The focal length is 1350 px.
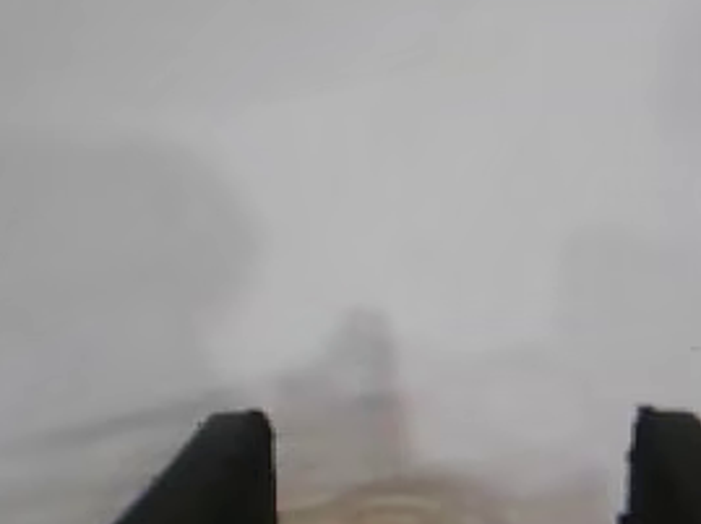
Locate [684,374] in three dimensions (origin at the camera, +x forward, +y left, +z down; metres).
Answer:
(0.276, -0.069, 0.023)

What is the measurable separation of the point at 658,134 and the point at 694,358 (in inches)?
1.89

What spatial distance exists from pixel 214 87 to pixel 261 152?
1.7cm

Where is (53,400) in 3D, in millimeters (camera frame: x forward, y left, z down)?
(271, 58, 27)

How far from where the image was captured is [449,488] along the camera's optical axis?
27.2cm

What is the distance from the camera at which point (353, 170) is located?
0.915ft

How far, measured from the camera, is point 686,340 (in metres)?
0.277

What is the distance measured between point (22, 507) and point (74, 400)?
22 millimetres

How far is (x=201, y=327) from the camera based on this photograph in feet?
0.897

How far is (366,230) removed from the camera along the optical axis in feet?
0.910

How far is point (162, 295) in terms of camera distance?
27.4 centimetres

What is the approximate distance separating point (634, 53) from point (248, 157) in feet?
0.280

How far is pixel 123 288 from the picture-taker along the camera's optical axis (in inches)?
10.78

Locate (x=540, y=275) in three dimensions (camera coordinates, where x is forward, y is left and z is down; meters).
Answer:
(0.277, -0.039, 0.003)

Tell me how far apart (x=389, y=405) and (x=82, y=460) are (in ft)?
0.199

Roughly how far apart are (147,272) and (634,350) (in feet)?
0.330

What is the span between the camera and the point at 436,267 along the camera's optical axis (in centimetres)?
27.7

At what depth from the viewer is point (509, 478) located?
27.2cm
